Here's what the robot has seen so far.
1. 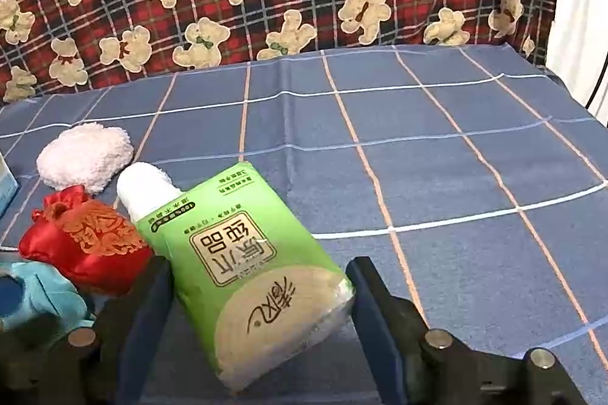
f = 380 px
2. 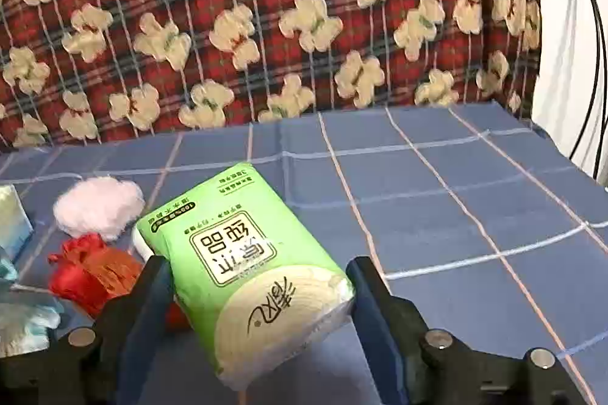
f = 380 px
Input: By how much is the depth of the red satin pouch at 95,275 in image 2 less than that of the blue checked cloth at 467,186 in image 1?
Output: 2.9 centimetres.
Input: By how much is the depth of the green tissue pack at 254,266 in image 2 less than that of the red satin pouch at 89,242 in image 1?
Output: 5.6 centimetres.
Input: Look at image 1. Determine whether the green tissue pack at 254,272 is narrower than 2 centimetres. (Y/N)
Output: N.
